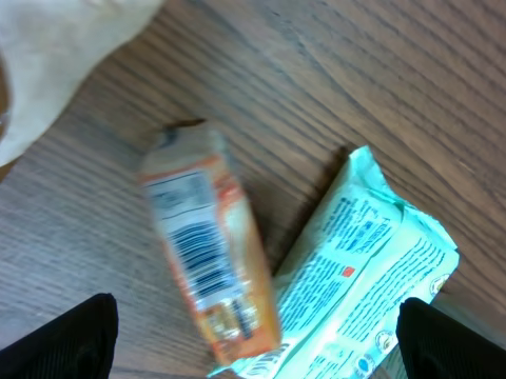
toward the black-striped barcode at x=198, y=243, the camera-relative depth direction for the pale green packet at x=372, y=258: closer
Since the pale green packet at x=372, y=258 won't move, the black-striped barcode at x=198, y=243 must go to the right in the image to meet it.
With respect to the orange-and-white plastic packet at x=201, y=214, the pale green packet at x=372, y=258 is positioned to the right in the frame.
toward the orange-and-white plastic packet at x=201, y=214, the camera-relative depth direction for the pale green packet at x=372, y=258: closer
